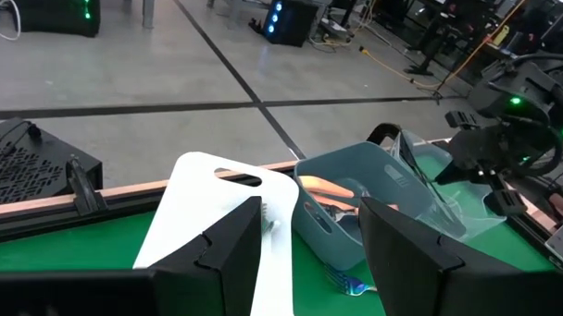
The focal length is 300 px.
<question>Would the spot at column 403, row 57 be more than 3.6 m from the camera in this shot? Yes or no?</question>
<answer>Yes</answer>
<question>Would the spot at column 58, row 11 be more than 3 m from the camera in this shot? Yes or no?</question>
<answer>No</answer>
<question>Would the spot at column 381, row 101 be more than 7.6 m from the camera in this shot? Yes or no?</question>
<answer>No</answer>
